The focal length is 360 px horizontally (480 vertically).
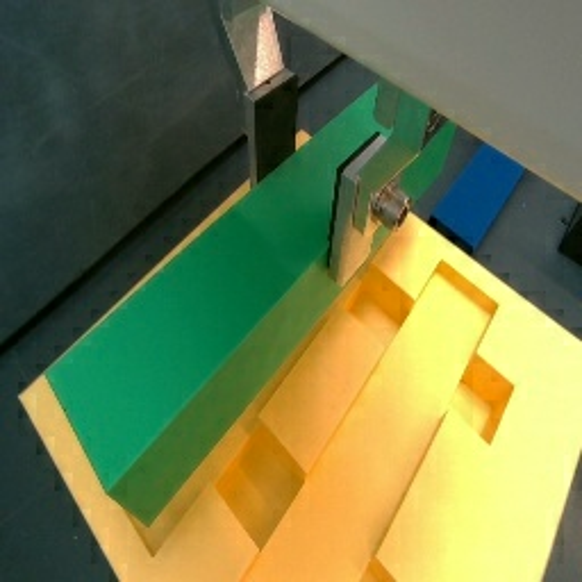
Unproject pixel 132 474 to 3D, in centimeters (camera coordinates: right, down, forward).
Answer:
(-4.0, 3.6, 9.3)

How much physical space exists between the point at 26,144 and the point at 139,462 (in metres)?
0.244

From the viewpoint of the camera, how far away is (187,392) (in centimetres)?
10.1

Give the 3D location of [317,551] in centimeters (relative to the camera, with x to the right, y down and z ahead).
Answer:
(1.5, 9.0, 16.5)

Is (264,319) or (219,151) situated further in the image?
(219,151)

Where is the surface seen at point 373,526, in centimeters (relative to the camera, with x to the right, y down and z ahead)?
(4.3, 8.4, 17.0)

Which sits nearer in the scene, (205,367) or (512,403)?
(205,367)

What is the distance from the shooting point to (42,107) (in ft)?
0.842

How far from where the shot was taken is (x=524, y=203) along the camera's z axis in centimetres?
32.8

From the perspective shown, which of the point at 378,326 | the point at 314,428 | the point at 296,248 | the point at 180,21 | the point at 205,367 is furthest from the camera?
the point at 180,21

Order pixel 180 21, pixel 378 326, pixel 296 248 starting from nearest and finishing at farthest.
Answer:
pixel 296 248 < pixel 378 326 < pixel 180 21

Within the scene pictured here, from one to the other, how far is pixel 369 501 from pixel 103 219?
0.820 ft

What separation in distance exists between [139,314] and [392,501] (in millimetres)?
138

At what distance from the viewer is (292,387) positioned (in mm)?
190

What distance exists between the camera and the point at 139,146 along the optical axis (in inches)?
11.72

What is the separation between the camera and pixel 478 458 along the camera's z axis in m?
0.175

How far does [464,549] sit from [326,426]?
7.3cm

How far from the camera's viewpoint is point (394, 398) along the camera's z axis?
19.7cm

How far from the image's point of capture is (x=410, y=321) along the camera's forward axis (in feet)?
0.716

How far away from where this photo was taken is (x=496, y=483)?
170 millimetres

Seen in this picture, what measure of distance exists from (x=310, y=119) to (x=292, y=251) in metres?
0.282

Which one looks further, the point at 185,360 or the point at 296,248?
the point at 296,248

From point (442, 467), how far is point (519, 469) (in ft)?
0.125
